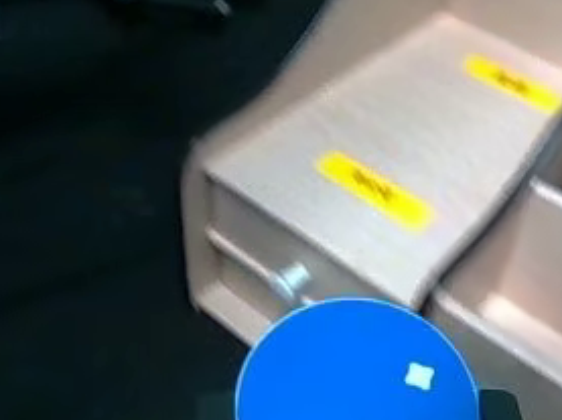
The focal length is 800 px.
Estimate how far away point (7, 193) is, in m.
0.41
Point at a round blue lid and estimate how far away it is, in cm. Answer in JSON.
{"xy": [356, 416], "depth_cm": 15.1}
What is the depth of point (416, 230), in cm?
29.9
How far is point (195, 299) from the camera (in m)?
0.36
